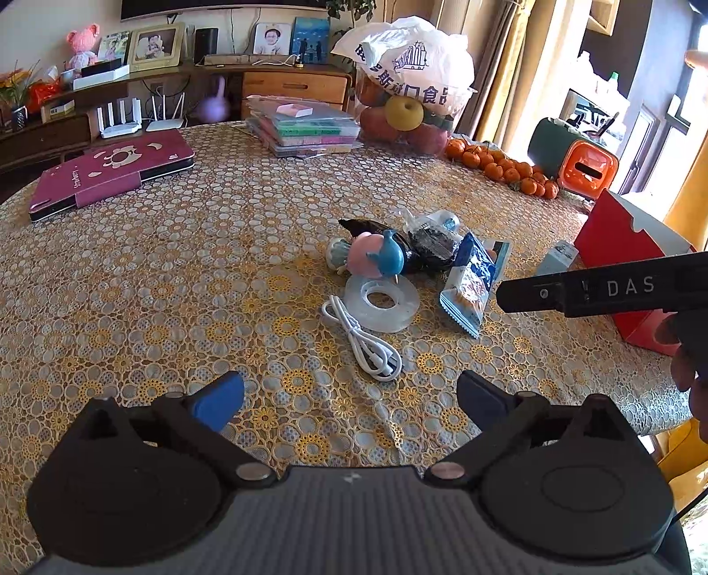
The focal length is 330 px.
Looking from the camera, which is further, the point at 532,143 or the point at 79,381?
the point at 532,143

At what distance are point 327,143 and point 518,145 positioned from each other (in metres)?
1.450

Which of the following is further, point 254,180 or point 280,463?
point 254,180

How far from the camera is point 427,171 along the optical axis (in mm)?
501

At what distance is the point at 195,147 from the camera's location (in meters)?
0.444

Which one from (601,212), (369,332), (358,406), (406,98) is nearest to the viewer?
(358,406)

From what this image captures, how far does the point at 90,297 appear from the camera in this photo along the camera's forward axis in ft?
0.707

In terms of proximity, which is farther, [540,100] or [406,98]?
[540,100]

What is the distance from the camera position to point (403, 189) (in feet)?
1.421

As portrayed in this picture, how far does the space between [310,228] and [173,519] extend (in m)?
0.306

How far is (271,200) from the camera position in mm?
356

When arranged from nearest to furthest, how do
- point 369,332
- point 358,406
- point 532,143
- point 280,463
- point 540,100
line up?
point 280,463
point 358,406
point 369,332
point 532,143
point 540,100

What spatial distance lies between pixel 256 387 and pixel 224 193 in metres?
0.254

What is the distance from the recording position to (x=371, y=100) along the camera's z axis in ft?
1.651

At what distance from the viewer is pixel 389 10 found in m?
1.225

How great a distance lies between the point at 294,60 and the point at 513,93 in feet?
3.624

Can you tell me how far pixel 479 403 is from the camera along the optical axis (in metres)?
0.111

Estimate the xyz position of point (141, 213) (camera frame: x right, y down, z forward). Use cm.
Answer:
(-23.1, -8.9, 30.5)

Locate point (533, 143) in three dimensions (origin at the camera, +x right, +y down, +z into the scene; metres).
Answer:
(0.425, -0.350, 0.629)

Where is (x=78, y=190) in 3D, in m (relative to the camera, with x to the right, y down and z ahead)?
(-0.339, -0.129, 0.293)

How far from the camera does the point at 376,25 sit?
404 millimetres

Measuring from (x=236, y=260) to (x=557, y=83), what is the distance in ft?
5.795

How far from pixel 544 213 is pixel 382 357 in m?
0.464
